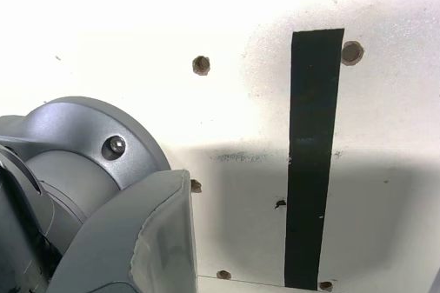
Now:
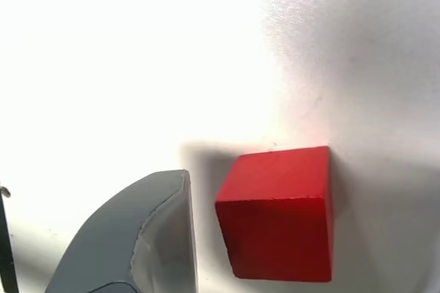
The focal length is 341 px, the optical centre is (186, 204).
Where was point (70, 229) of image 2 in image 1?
out of view
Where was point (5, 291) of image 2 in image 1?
[287, 285]
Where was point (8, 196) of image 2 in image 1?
[355, 60]
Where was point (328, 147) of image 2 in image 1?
out of view
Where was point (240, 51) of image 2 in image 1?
out of view
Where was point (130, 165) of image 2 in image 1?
out of view
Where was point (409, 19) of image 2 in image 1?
out of view
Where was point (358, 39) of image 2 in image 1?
out of view
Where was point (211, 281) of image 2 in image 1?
out of view
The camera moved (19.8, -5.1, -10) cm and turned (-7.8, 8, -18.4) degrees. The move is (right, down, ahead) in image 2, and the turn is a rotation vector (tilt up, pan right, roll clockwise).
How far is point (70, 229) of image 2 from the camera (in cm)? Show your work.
In image 1: out of view, so can't triangulate
Depth by eye ~ 23.7 cm
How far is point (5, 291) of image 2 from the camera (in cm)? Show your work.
In image 1: (287, 285)
Lens distortion: small
Corrected for the turn = (287, 285) rotated by (7.8, -8, 18.4) degrees = (214, 255)
Disparity in x = 214 - 5 = 209 px
Pixels from centre = 214 - 186 = 28 px
Depth = (focal length * move right - pixels from centre * move ahead) / disparity = (341 * 19.8 - 28 * (-10)) / 209 = (6751.8 - (-280)) / 209 = 7031.8 / 209 = 33.6 cm
